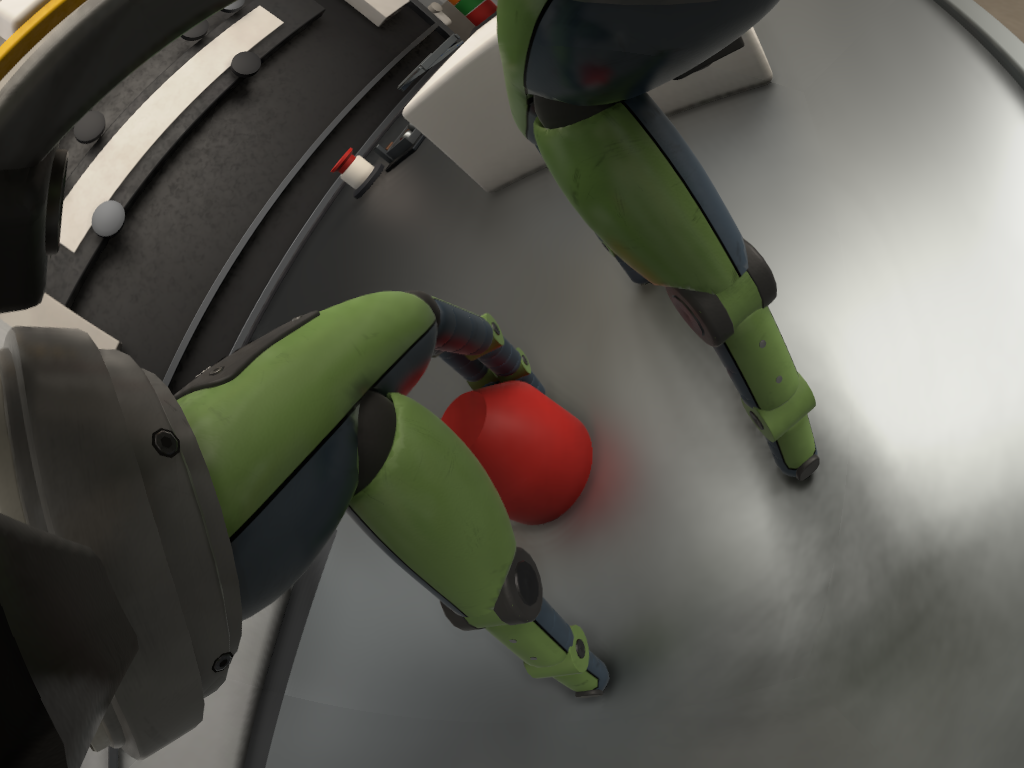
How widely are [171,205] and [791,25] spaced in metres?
1.965

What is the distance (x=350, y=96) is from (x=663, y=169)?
2386 mm

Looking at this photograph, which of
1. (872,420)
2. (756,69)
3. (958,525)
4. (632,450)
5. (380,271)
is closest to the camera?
(958,525)

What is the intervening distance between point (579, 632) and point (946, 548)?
12.6cm

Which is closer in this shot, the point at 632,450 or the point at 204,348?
the point at 632,450

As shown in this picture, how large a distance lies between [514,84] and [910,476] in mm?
162

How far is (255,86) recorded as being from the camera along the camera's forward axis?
142.5 centimetres

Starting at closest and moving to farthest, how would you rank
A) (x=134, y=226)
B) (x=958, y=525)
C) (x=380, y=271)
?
1. (x=958, y=525)
2. (x=380, y=271)
3. (x=134, y=226)

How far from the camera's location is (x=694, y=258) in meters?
0.083

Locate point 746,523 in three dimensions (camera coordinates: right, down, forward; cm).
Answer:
(8.3, 5.0, 13.3)

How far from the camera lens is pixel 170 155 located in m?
1.191

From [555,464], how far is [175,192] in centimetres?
194.5

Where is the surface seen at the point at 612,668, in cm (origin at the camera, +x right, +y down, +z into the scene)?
(3.8, 10.9, 13.7)

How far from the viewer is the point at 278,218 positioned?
1599 mm

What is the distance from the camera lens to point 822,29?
0.656ft

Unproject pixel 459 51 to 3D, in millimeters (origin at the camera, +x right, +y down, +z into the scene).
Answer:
(-54, -343, 351)

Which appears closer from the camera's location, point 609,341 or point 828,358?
point 828,358

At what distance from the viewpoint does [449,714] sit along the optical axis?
0.556 ft

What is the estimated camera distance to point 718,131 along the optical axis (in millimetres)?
234

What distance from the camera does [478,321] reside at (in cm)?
16.6

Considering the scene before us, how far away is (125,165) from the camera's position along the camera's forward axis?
1.022m

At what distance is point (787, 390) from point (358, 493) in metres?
0.107

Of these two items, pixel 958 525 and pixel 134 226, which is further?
pixel 134 226
